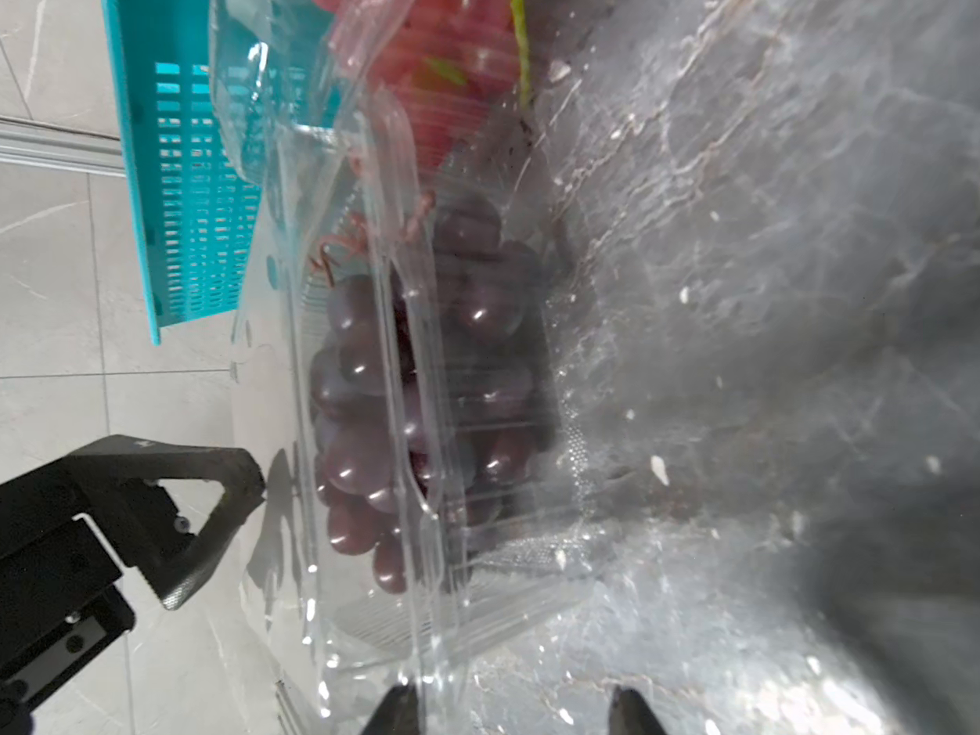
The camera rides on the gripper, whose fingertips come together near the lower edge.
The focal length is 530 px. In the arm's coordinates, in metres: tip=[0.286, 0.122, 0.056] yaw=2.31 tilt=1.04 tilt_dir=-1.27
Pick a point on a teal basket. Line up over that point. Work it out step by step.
Teal basket: at (195, 206)
Where the gripper would land: (700, 637)
Gap right in the image ~ -0.285 m
Gap up in the image ~ 0.139 m
Image right, in the arm's axes = (cos(yaw), sin(yaw)) = (cos(2.31), sin(2.31)) = (-0.674, 0.739)
Image up, in the arm's axes = (-sin(yaw), cos(yaw)) = (-0.739, -0.674)
Move = gap right * image right + gap up * image up = -0.285 * (-0.674, 0.739) + 0.139 * (-0.739, -0.674) = (0.089, -0.304) m
New position = tip + move = (0.286, 0.122) + (0.089, -0.304) = (0.375, -0.182) m
Length of the move = sqrt(0.089**2 + (-0.304)**2) = 0.317 m
Already lined up (within 0.02 m)? 0.317 >= 0.02, so no
